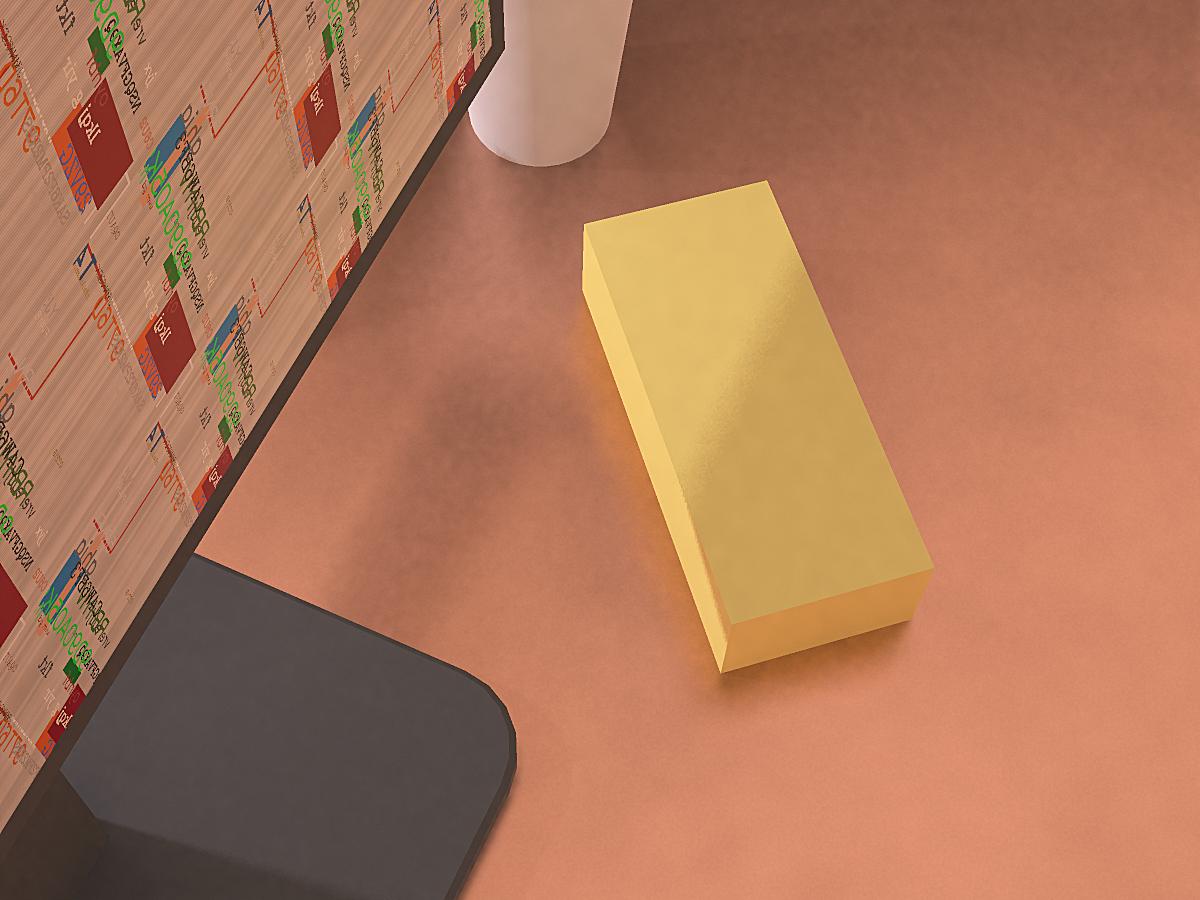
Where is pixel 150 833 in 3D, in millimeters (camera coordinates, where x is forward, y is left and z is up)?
(481, 120, -103)

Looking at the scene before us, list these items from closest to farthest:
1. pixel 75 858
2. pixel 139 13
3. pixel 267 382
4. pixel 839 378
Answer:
pixel 139 13 < pixel 267 382 < pixel 75 858 < pixel 839 378

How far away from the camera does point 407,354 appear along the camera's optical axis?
565 mm

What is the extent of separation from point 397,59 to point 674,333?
0.436 feet

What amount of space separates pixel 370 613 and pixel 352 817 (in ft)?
0.21

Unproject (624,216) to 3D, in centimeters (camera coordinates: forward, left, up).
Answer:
(54.8, -0.7, 7.1)

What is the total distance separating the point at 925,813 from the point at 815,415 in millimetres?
116

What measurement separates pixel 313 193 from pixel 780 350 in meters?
0.17

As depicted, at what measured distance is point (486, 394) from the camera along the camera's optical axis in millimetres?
559

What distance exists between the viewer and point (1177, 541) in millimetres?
540

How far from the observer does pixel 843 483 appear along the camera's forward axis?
1.661 feet

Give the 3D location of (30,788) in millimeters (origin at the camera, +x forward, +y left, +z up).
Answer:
(395, 125, -74)

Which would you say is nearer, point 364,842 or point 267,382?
point 267,382

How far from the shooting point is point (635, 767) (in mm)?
503

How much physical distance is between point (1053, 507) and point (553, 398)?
156 millimetres

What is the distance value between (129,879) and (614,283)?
217 millimetres

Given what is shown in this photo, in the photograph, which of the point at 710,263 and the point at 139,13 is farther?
the point at 710,263

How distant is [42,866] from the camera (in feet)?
1.46

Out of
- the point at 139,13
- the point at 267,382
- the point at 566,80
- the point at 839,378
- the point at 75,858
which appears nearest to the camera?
the point at 139,13

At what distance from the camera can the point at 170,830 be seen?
1.579ft

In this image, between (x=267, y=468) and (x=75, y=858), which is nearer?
(x=75, y=858)

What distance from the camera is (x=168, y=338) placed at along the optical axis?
373mm

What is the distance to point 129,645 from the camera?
16.42 inches
